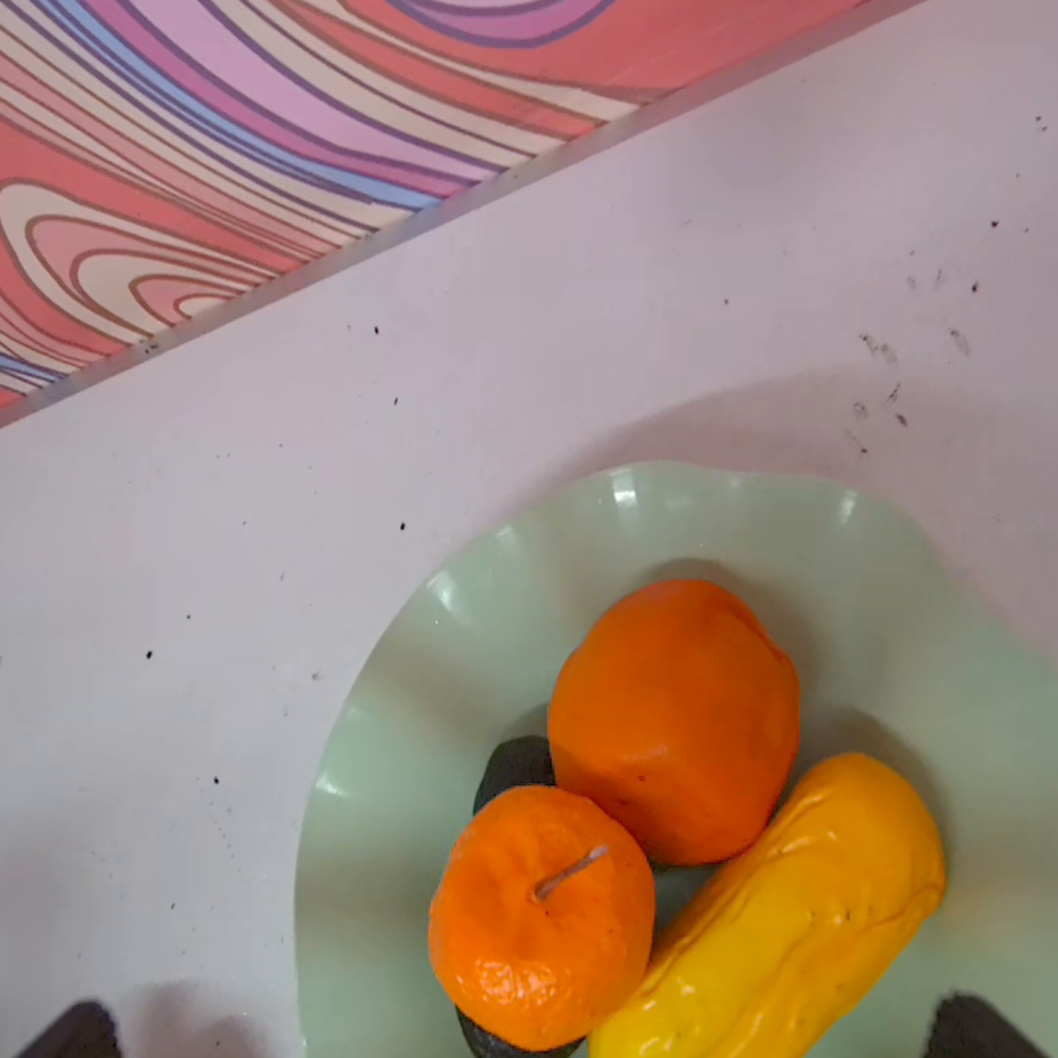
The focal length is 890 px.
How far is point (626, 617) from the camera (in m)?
0.263
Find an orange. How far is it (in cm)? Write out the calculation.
Location: (548, 893)
Opposite edges: (454, 848), (632, 992)
Span in pixels = √((632 - 454)² + (992 - 848)²) = 229 px
Physical span ≈ 5.5 cm
Depth = focal length · physical span / span in pixels = 890 · 5.5 / 229 = 21.4 cm
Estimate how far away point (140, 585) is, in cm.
47.0
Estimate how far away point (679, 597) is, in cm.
26.2
